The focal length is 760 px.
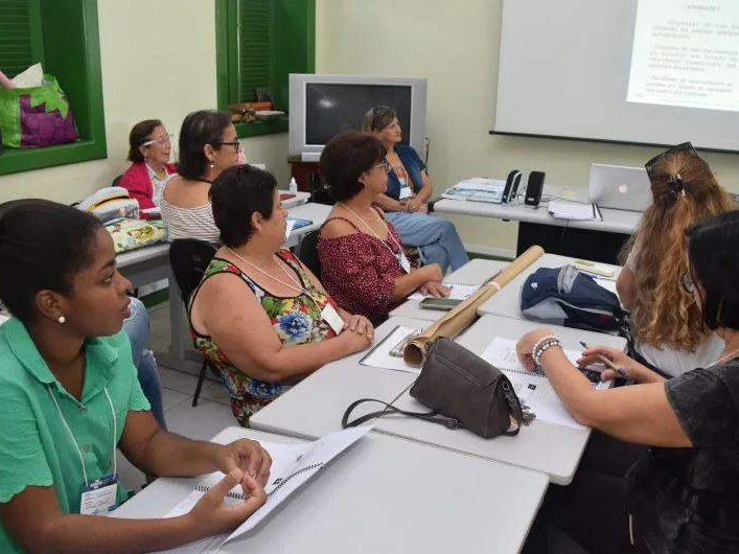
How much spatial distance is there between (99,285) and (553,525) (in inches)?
47.7

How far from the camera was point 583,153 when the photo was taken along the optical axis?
5664 millimetres

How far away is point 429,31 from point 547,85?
1044 mm

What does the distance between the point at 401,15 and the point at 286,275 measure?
4228mm

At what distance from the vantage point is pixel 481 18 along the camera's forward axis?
18.9ft

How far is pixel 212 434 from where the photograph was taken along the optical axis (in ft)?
10.8

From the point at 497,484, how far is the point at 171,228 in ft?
7.75

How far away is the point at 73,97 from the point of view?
4302 mm

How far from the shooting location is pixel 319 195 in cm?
527

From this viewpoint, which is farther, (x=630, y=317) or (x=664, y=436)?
(x=630, y=317)

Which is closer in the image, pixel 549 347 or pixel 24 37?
pixel 549 347

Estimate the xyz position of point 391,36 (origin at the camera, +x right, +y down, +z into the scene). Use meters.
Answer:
(0.18, -1.94, 6.11)

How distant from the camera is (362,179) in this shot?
9.64ft

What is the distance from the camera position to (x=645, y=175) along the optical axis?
399 centimetres

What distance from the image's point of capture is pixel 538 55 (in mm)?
5588

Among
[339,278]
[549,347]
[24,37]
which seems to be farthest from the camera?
[24,37]

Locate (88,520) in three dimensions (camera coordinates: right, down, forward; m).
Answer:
(-0.49, 0.42, 1.32)

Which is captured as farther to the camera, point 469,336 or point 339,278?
point 339,278

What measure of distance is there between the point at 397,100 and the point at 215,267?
3.68 m

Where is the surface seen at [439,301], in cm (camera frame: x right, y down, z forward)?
(25, 9, 275)

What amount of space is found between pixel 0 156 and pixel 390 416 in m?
2.89

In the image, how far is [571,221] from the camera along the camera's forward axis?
3.89m

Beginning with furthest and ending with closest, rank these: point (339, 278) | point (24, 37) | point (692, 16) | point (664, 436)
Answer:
point (692, 16)
point (24, 37)
point (339, 278)
point (664, 436)
